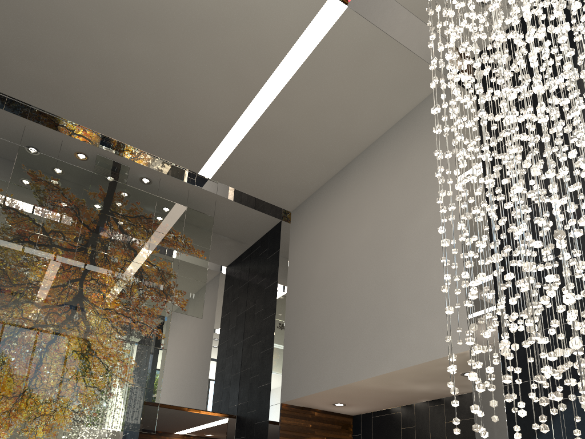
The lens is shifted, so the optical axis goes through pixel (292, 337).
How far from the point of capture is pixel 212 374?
26.2 ft

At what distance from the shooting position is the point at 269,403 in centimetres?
719

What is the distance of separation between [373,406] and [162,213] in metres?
4.10

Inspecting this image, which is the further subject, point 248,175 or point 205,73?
point 248,175

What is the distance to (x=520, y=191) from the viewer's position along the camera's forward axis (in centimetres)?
224

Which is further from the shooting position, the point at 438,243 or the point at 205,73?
the point at 205,73

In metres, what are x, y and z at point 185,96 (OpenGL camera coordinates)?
(-1.27, 2.86, -5.83)

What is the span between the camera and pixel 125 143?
6638 mm

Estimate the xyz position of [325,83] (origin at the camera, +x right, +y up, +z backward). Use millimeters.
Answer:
(370, 2868, -5550)

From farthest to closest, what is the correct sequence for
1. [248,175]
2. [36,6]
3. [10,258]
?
[248,175]
[10,258]
[36,6]

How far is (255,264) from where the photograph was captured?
8.72 meters

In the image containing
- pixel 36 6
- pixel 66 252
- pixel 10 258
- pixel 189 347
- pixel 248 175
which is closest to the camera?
pixel 36 6

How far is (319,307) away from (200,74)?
3102 mm

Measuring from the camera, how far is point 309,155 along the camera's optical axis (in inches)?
264

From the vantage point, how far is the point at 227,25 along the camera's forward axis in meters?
4.94

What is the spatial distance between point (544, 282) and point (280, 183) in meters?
4.43

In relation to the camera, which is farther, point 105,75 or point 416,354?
point 105,75

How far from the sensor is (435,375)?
5.22 metres

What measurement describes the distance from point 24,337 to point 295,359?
133 inches

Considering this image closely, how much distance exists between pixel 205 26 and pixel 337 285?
3.19 m

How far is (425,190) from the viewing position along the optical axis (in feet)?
17.5

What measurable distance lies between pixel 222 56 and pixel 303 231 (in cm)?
276

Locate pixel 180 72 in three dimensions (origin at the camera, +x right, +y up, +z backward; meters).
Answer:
(-1.26, 2.97, -5.52)
